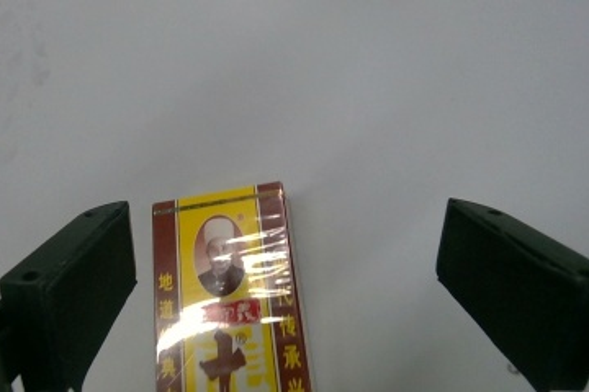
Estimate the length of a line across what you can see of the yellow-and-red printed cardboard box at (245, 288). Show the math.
True size ≈ 5.8 cm
Edge pixels: (156, 291), (297, 287)
Apparent size = √((297 − 156)² + (291 − 287)²) = 141 px
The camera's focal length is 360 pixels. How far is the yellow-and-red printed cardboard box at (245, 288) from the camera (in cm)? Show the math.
Distance from the camera = focal length × true size / apparent size = 360 × 5.8 / 141 = 14.8 cm
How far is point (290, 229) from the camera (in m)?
0.147
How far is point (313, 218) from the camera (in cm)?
16.5
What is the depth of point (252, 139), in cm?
18.4
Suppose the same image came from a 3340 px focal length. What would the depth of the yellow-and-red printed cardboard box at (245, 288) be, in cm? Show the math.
Distance from the camera = focal length × true size / apparent size = 3340 × 5.8 / 141 = 137.4 cm
